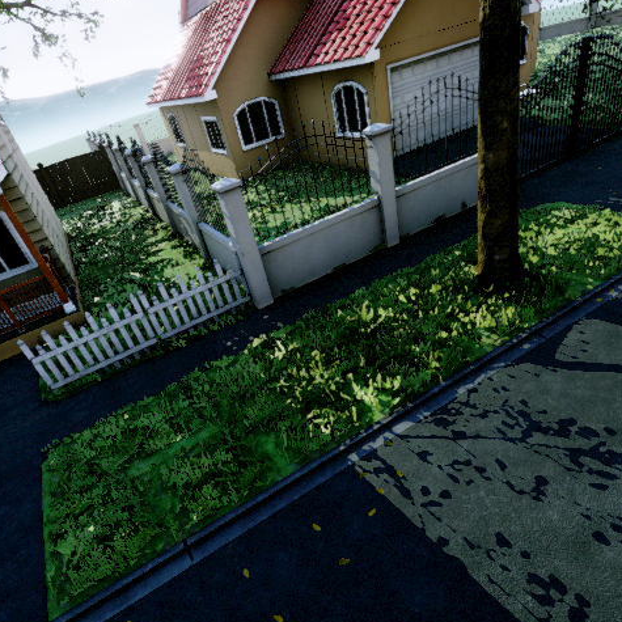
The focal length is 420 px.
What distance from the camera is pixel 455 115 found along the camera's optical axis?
1515 centimetres

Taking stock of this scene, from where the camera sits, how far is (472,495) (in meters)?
4.30

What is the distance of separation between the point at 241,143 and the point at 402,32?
7265 millimetres

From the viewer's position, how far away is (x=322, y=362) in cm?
652

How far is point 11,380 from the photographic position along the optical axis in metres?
8.01

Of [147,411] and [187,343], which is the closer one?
[147,411]

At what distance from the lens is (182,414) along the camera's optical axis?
617 centimetres

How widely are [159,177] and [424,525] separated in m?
12.0

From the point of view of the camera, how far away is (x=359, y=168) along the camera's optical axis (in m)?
15.4

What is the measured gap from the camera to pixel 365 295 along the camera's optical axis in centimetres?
784

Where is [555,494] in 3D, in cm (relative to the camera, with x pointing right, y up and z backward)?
(247, -186, -415)

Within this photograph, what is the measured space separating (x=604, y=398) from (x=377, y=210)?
575 centimetres

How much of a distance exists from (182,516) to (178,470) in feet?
2.26

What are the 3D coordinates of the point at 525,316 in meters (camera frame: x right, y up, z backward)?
(3.33, -0.11, -6.63)

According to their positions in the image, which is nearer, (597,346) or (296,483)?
(296,483)

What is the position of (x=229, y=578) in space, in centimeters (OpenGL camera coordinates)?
(-84, -274, -403)

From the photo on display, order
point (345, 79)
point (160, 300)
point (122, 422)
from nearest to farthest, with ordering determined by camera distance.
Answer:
point (122, 422)
point (160, 300)
point (345, 79)

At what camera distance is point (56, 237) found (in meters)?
12.3

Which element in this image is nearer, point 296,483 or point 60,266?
point 296,483

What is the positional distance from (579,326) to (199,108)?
57.3 feet

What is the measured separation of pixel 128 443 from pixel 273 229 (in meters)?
7.65

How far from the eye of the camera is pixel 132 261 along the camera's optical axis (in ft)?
40.7

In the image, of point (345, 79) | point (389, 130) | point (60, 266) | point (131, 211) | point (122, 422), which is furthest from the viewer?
point (131, 211)
